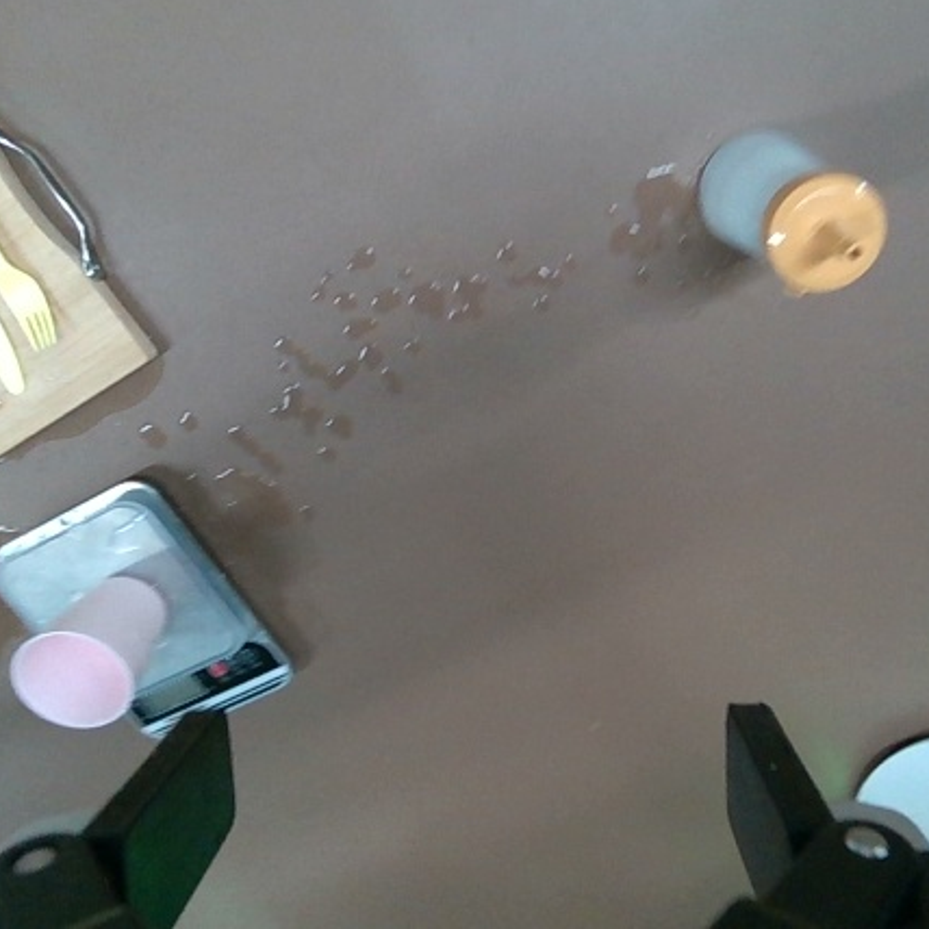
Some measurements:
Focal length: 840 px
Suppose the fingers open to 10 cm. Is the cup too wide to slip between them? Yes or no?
No
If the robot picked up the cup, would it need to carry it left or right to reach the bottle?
right
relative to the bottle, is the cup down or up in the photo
down
